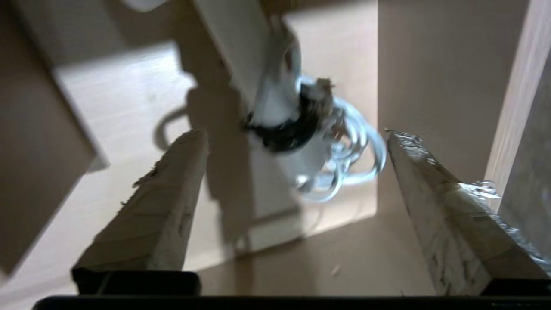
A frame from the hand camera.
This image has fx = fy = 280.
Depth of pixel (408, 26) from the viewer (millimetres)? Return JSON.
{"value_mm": 194}
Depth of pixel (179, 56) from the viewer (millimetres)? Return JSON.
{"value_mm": 202}
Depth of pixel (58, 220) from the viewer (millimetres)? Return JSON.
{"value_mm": 244}
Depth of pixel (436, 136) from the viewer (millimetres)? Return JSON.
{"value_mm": 202}
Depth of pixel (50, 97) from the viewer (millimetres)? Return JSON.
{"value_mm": 184}
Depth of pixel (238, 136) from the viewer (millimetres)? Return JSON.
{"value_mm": 244}
